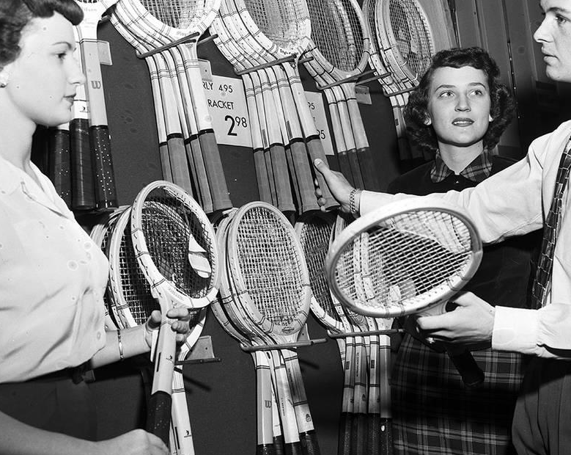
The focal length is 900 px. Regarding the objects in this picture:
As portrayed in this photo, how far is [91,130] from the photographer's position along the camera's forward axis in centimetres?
239

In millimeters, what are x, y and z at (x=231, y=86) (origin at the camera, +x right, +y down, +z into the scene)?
(-184, -485, 3094)

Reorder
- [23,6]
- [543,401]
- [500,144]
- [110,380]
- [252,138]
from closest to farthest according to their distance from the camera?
[23,6]
[543,401]
[110,380]
[252,138]
[500,144]

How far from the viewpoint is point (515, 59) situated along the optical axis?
4202 mm

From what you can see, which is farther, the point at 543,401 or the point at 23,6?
the point at 543,401

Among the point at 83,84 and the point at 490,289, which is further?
the point at 490,289

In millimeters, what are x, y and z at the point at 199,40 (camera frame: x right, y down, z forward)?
(-284, -617, 2974)

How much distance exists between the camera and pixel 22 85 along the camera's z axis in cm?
176

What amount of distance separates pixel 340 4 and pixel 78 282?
206 centimetres

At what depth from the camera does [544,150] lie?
2440 millimetres

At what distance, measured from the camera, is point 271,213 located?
2906 mm

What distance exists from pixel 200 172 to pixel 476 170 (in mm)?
997

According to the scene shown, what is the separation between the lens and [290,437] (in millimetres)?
2814

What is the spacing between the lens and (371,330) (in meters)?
3.19

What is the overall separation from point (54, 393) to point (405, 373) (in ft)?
5.31

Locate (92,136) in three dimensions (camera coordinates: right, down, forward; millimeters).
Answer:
(-508, -239, 2390)

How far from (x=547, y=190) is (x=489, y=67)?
1057 mm

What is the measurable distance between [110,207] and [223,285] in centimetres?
48

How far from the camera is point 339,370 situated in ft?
10.9

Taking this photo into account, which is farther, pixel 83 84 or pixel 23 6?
pixel 83 84

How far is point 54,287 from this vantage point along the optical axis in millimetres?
1709

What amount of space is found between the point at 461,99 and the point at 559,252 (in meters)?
1.15

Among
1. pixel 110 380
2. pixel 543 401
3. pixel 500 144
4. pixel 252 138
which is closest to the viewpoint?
pixel 543 401
